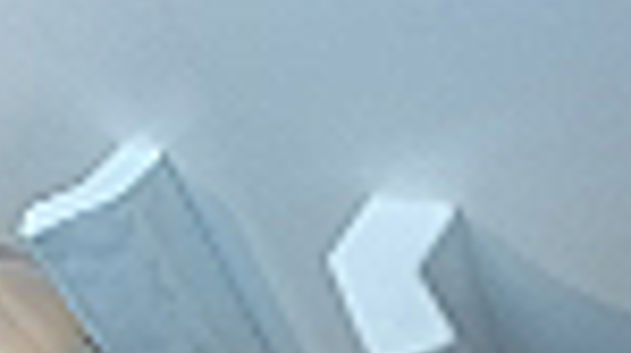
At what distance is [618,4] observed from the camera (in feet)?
0.272

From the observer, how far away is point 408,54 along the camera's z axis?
101 millimetres

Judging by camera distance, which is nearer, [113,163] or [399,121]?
[399,121]

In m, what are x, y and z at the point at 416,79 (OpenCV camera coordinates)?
(0.013, -0.013, 0.102)

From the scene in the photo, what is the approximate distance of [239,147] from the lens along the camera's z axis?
132 mm

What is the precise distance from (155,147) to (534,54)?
0.267 feet

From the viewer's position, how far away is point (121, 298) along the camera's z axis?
6.05 inches

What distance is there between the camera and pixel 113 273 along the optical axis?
0.151 metres

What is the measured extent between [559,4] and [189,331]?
0.357 ft

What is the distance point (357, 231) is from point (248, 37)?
0.034m

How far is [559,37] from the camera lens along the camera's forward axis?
89mm

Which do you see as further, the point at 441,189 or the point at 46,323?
the point at 46,323

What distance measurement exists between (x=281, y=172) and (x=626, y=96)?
0.058m

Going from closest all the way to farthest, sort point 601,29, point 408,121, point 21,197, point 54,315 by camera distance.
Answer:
point 601,29, point 408,121, point 21,197, point 54,315

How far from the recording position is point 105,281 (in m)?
0.151

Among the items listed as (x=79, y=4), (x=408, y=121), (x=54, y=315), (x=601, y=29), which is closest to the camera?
(x=601, y=29)

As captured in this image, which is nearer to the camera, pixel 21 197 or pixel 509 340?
pixel 509 340

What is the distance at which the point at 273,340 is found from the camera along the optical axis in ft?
0.564

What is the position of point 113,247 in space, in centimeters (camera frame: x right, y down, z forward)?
(-4.2, 1.5, 14.8)

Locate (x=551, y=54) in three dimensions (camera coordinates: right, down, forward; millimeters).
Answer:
(26, -14, 90)

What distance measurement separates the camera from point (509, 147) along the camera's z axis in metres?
0.102

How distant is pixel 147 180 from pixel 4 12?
0.156ft
